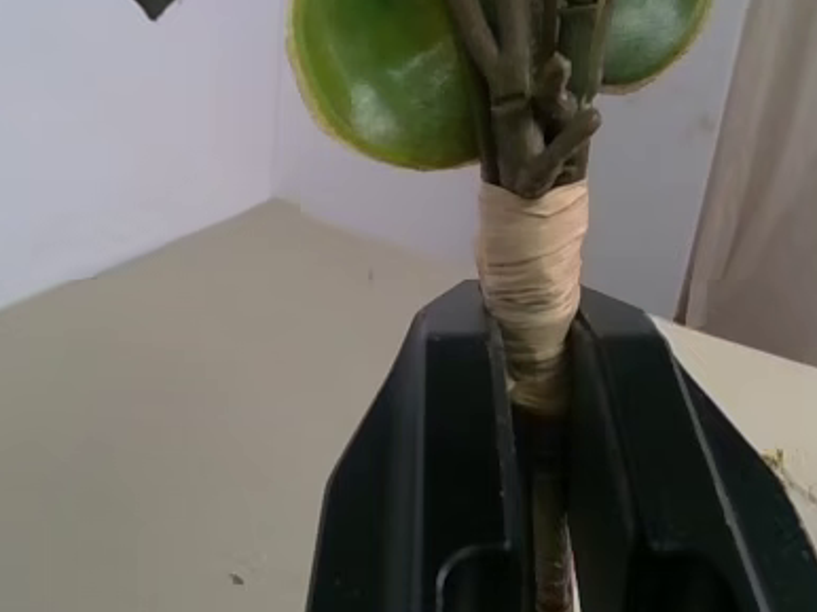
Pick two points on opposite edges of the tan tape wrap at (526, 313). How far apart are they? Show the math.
Physical span ≈ 2.1 cm
Edges: (520, 405), (534, 200)
Span in the image = √((534 − 520)² + (405 − 200)²) = 205 px
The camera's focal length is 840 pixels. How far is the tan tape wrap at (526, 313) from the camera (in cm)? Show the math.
Distance from the camera = focal length × physical span / span in the image = 840 × 2.1 / 205 = 8.6 cm
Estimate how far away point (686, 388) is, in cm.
7.4
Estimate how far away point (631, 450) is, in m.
0.068
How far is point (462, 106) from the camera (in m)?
0.084
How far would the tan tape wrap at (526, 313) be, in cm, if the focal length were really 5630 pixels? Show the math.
Distance from the camera = focal length × physical span / span in the image = 5630 × 2.1 / 205 = 57.7 cm
